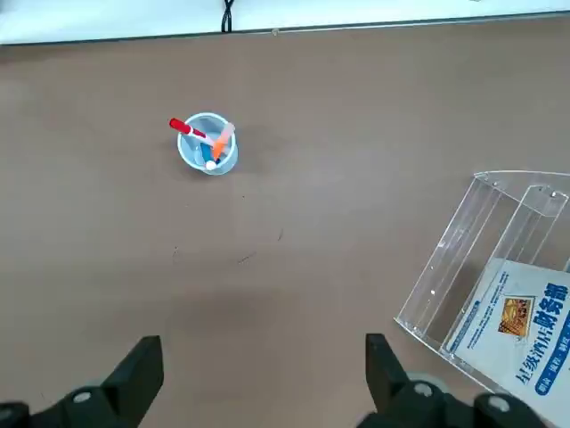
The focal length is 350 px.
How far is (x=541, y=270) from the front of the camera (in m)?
0.471

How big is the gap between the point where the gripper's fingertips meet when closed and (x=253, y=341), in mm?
513

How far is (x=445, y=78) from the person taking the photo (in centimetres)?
64.6

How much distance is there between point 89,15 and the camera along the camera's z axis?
63.2cm

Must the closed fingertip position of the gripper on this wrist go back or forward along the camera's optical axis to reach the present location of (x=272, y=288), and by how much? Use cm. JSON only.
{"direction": "forward", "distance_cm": 48.0}

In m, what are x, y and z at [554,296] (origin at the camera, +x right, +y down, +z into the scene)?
(0.344, 0.104, 0.439)

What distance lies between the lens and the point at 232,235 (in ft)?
2.081

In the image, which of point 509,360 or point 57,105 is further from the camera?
point 57,105

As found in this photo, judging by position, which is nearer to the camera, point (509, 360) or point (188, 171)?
point (509, 360)

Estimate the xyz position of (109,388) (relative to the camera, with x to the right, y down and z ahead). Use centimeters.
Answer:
(-5.5, 5.4, 10.6)

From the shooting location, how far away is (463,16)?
646 millimetres

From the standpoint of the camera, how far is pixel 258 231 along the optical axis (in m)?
0.636

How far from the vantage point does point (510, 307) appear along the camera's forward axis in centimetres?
48.8

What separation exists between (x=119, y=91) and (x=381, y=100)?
487 mm

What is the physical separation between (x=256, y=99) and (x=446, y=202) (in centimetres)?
40.3

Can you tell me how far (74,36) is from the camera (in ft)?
2.072

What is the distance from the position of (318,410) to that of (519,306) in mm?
389

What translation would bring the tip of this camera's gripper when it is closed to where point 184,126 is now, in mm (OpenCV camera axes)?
(-143, -188, 360)

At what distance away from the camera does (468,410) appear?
0.094 meters

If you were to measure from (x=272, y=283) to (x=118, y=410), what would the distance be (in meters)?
0.533

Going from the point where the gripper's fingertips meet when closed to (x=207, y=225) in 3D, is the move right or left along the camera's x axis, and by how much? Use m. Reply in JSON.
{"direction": "left", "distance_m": 0.135}

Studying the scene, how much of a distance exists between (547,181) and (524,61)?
24.0cm

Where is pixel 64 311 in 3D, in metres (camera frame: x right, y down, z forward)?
(-0.405, 0.176, 0.625)

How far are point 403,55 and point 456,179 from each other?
0.254 meters
